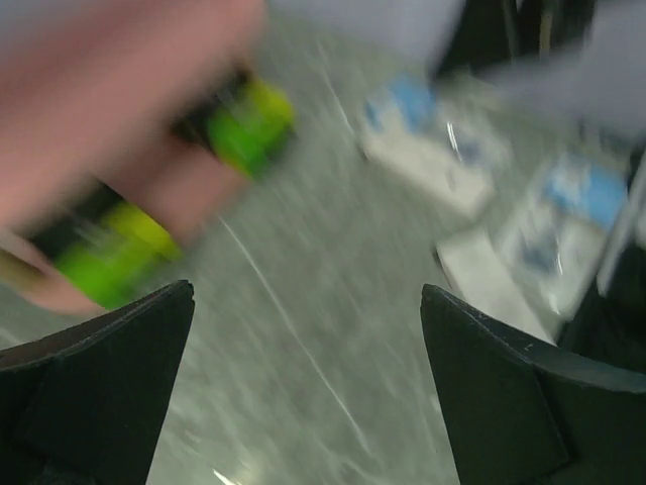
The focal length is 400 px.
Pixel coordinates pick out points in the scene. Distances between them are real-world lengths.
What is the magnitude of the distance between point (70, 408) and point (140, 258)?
0.350 m

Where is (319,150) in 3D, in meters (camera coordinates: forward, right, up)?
(0.555, -0.003, 0.133)

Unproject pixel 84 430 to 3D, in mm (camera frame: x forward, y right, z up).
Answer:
(82, -50, -39)

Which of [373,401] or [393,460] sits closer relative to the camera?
[393,460]

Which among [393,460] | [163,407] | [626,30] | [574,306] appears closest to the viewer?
[163,407]

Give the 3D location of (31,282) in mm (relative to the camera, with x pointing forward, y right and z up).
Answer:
(417, -309, -40)

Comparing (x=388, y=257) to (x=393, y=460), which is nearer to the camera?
(x=393, y=460)

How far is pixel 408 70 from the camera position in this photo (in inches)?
24.57

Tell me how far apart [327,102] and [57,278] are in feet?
1.404

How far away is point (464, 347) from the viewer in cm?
10.3

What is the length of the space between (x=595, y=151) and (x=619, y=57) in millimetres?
117

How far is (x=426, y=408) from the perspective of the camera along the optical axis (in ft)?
1.299

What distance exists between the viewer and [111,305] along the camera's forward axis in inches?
15.85

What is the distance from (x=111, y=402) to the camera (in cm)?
9.2

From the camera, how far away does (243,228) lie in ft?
1.642

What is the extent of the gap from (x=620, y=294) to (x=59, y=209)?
62.5 cm

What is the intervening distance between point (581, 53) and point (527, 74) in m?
0.071

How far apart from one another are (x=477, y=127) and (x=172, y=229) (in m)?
0.438

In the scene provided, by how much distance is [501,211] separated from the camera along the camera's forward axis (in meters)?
0.498

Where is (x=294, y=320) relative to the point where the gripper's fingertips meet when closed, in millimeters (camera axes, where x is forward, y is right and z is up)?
(294, -25, -67)

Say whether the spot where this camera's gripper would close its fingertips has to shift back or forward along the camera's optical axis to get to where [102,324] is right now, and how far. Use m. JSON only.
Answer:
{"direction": "back", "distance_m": 0.051}

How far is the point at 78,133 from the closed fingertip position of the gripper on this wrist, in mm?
276

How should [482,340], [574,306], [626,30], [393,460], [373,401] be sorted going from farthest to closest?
[626,30]
[574,306]
[373,401]
[393,460]
[482,340]

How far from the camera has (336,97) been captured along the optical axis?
603mm

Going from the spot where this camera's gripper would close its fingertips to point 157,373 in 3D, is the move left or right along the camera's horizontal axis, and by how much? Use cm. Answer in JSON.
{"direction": "left", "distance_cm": 4.3}

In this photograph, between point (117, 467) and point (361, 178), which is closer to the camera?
point (117, 467)

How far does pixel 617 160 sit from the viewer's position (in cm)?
53.0
